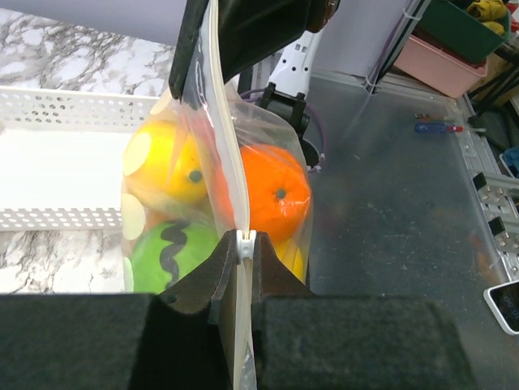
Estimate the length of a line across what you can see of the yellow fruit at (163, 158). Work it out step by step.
Physical size ≈ 4.9 cm
Endpoints: (161, 121), (166, 202)
Size in pixels = √((166 − 161)² + (202 − 121)²) = 81 px
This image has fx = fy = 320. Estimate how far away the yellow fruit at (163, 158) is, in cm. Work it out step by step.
Depth = focal length × physical size / size in pixels = 320 × 4.9 / 81 = 19.4 cm
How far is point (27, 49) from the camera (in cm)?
63.0
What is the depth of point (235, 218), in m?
0.148
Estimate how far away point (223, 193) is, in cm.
15.3
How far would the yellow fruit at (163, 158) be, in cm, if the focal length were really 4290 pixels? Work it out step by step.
Depth = focal length × physical size / size in pixels = 4290 × 4.9 / 81 = 259.5 cm
